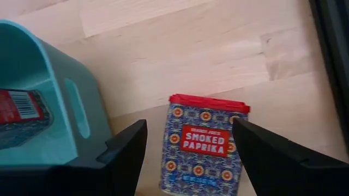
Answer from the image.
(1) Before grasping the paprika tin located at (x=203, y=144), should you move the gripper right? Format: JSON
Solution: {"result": true}
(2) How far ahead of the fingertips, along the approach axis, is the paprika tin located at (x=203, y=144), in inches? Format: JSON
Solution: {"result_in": 1}
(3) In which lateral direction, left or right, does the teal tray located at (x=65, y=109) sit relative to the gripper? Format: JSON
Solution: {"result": "left"}
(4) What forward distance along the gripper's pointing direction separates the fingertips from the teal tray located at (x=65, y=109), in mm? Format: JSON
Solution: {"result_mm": 13}
